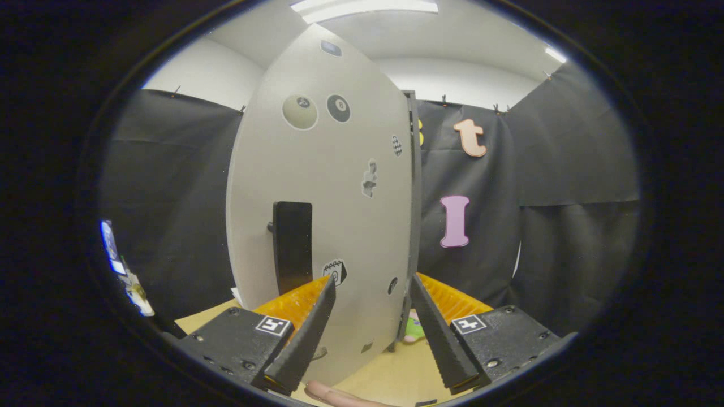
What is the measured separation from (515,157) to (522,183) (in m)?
0.182

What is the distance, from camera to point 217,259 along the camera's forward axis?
0.805 m

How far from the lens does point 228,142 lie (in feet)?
2.838

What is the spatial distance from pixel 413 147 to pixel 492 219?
72.0cm

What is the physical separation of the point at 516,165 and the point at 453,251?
676 millimetres

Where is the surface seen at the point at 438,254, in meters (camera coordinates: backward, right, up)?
(-0.853, 0.350, -0.246)

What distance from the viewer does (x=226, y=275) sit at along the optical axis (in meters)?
0.846

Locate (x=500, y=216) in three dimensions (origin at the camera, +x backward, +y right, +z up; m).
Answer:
(-0.794, 0.700, -0.032)

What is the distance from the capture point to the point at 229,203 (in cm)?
11.5

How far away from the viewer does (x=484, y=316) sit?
0.236 ft

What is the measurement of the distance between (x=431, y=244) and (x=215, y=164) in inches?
52.54

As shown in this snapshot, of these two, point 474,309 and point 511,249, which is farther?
point 511,249

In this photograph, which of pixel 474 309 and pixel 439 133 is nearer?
pixel 474 309

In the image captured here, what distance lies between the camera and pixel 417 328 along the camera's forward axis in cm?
49.7

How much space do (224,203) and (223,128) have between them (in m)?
0.568

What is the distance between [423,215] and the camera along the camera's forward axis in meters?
0.868

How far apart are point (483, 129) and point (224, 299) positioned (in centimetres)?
197.2

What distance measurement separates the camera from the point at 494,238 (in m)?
0.800

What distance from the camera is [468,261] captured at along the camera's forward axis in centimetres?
82.5

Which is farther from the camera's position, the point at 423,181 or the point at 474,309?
the point at 423,181

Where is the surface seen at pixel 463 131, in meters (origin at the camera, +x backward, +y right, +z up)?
(-0.827, 0.522, 0.494)
